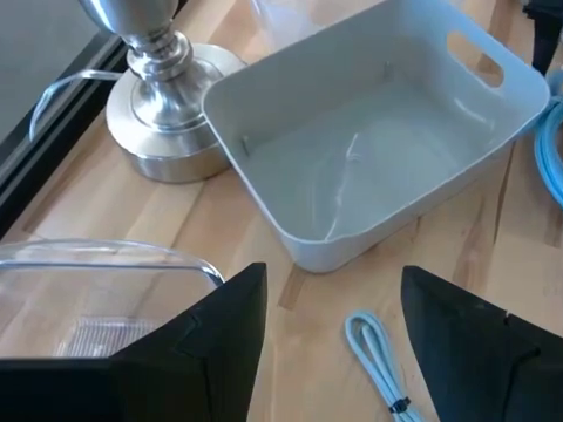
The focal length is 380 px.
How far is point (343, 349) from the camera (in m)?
0.25
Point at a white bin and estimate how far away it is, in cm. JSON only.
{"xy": [360, 124], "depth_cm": 32.7}
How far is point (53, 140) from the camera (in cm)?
32.5
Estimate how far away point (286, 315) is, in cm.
26.2
